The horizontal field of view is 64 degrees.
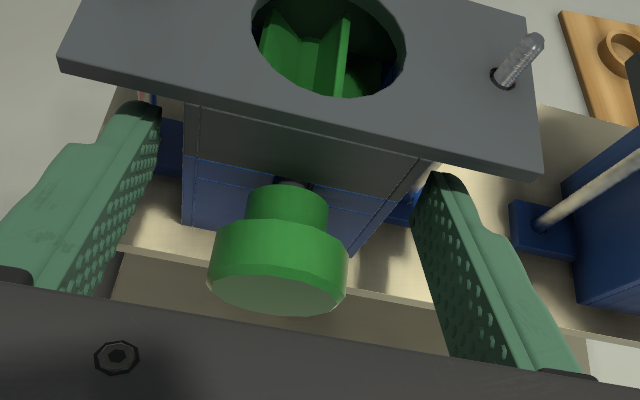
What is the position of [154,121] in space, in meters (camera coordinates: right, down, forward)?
(-0.043, -0.020, 0.132)

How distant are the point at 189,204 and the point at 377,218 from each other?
0.06m

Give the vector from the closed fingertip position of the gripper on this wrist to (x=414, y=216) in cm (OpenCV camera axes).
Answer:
(3.7, 1.5, 0.7)

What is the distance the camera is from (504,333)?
0.326 feet

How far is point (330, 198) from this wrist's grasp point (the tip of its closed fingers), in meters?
0.01

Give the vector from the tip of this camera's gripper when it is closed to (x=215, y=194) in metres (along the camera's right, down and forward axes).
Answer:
(-0.025, 0.008, 0.008)

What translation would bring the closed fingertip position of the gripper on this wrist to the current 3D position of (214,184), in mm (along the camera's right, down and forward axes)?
(-24, 5, 3)

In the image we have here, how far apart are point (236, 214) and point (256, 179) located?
0.085 feet

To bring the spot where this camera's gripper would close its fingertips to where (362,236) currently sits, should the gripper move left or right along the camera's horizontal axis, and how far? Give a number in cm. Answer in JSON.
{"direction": "right", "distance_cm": 2.2}

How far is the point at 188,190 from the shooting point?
160 mm

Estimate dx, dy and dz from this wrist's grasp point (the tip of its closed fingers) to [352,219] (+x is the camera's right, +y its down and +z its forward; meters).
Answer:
(0.018, 0.016, 0.013)

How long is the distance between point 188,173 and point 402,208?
0.292 ft

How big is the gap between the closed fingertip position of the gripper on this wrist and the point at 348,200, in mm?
19

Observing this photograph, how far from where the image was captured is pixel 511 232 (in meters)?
0.22

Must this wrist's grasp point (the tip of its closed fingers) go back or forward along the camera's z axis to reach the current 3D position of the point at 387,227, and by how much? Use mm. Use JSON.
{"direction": "forward", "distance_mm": 52}

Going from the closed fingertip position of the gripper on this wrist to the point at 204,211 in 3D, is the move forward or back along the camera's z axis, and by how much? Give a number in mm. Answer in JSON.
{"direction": "forward", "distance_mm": 20}

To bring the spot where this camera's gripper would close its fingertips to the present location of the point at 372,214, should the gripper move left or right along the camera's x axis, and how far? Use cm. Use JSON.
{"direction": "right", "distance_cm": 2.4}

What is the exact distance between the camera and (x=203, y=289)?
0.29 m

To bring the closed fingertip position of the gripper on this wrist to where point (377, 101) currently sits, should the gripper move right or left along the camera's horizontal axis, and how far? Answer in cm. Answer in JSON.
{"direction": "right", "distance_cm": 2.2}

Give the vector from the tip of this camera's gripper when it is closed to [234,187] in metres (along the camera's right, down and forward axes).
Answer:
(-0.018, 0.006, 0.003)
